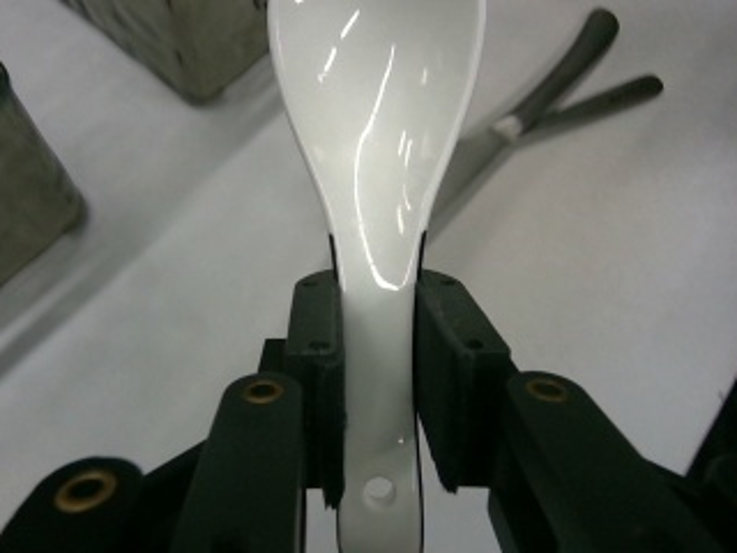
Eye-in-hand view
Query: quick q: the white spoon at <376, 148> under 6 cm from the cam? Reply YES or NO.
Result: NO
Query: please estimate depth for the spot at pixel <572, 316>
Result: 21.6 cm
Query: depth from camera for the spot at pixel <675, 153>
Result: 25.6 cm
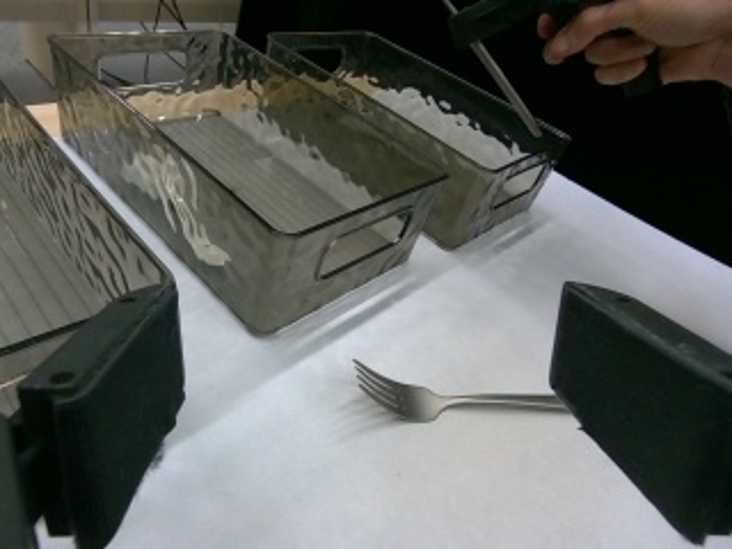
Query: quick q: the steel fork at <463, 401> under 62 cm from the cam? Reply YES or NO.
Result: YES
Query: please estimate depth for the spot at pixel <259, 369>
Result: 26.4 cm
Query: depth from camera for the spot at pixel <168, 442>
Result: 21.7 cm
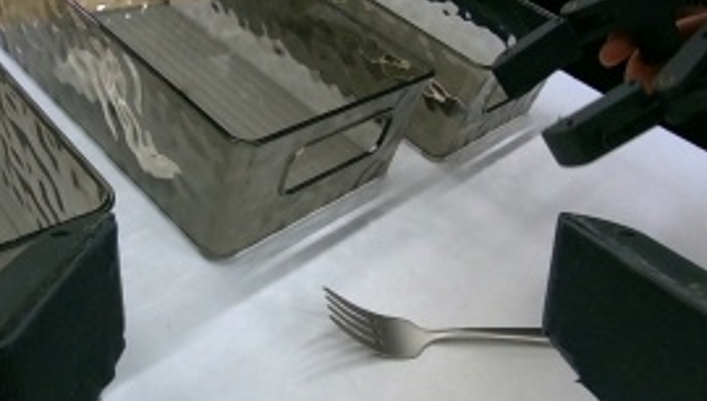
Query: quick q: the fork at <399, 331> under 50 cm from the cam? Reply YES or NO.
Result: YES
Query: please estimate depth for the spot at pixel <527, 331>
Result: 30.6 cm
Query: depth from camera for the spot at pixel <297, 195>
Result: 29.0 cm
